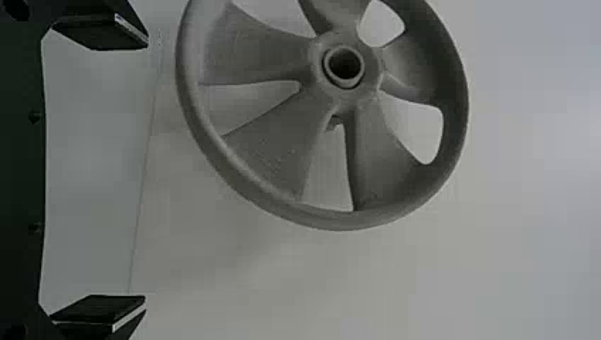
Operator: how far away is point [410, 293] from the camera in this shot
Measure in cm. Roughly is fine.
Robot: 36
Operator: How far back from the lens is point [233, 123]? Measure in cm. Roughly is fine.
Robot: 37
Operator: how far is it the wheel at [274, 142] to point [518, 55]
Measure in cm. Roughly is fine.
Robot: 44
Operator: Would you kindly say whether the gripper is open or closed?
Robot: The gripper is open.
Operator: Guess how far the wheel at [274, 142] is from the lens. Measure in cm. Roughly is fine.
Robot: 27
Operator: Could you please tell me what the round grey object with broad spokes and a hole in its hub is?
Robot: It appears to be a spoked wheel.
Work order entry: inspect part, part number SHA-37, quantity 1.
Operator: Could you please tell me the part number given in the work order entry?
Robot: The part number is SHA-37.
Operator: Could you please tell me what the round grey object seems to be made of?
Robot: Grey plastic or metal
